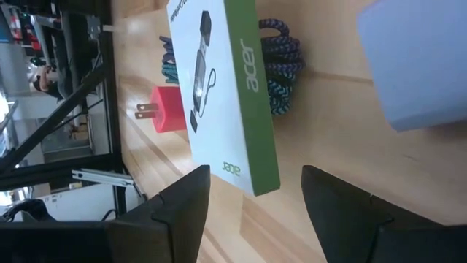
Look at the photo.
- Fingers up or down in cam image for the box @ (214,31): Up.
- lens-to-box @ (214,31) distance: 4in.
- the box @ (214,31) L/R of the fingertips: Left.
